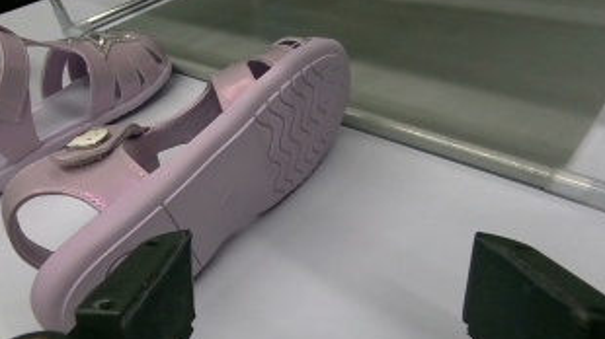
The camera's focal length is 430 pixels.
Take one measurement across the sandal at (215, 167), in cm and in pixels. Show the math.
Physical size ≈ 16.1 cm
Edge pixels: (25, 258), (344, 106)
Apparent size = √((344 - 25)² + (258 - 106)²) = 353 px
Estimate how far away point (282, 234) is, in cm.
20.0
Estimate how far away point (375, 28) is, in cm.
34.2
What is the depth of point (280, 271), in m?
0.185
